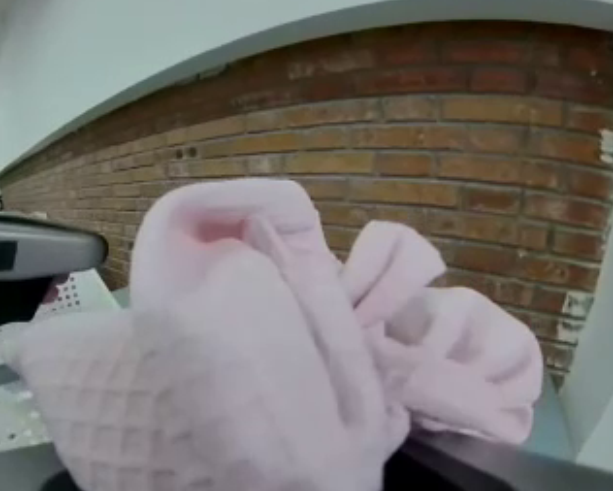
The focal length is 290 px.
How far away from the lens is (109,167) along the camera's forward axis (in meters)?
1.167

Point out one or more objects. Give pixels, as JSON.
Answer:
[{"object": "towel", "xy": [251, 387]}]

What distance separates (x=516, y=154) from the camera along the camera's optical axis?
50.7cm

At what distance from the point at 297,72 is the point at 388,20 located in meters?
0.257

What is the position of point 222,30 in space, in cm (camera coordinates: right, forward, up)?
(-18.5, 60.0, 51.2)

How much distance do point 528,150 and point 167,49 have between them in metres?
0.896

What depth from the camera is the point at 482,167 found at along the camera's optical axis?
0.544 metres

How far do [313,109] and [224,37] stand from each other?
27.1cm

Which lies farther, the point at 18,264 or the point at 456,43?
the point at 456,43

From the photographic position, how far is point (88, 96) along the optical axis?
93.7 cm

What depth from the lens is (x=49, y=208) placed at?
1.707 meters

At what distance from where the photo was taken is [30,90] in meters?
1.318

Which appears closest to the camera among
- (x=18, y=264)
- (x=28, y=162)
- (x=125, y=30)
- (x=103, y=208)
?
(x=18, y=264)

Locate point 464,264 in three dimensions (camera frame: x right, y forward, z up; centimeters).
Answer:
(33.4, 58.9, -3.6)

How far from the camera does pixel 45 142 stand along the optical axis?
1356 mm

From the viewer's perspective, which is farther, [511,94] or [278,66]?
[278,66]

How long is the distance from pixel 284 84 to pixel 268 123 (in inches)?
4.20

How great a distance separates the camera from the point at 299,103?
0.700 m
